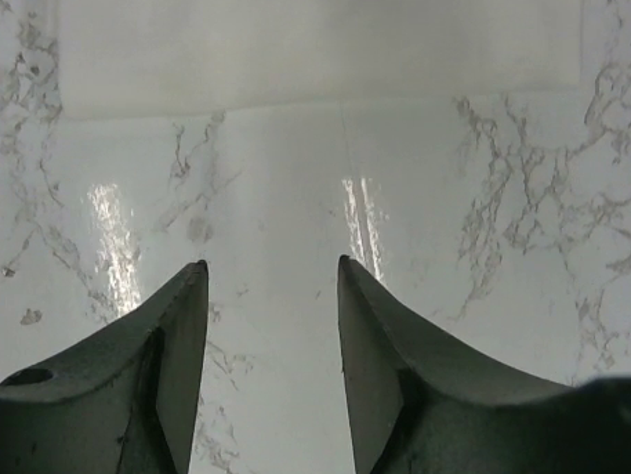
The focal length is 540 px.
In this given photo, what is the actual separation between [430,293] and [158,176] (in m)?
0.149

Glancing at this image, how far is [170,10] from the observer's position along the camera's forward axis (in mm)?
218

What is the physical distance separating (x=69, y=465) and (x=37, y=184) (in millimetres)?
228

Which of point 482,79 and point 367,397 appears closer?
point 367,397

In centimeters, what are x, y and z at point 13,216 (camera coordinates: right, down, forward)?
(-14.5, -1.0, 24.9)

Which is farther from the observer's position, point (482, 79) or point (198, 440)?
point (198, 440)

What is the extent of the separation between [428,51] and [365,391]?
17.9cm

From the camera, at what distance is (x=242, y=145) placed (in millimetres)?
260

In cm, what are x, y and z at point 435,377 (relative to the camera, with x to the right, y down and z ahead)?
(1.6, 1.9, 7.5)

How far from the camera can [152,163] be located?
255 mm

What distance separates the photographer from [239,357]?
275mm

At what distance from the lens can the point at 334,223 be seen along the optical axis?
0.272 metres

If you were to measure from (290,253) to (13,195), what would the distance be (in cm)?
13.7

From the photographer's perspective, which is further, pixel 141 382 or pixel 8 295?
pixel 8 295

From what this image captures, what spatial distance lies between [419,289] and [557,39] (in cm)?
13.3

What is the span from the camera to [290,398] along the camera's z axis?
28.2 centimetres

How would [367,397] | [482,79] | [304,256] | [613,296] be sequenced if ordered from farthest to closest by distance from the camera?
1. [613,296]
2. [304,256]
3. [482,79]
4. [367,397]

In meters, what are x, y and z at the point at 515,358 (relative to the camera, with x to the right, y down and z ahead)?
(0.105, 0.064, 0.296)

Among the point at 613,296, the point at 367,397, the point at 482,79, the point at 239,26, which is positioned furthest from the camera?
the point at 613,296

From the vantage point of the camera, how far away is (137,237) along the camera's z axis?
0.259 meters

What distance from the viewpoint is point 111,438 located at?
63 millimetres

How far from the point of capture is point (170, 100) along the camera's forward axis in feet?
0.772

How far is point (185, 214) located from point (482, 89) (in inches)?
6.00
